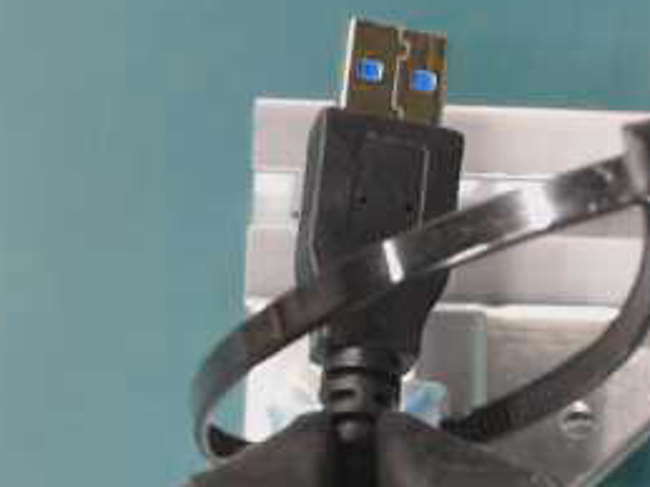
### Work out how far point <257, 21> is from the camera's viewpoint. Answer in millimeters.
250 millimeters

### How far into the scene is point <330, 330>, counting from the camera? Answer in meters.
0.159 meters

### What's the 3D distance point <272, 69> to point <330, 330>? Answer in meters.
0.094 meters

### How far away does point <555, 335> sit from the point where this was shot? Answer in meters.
0.195 meters

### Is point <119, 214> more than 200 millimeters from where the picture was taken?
Yes

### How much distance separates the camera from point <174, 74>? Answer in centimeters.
24.6 centimeters

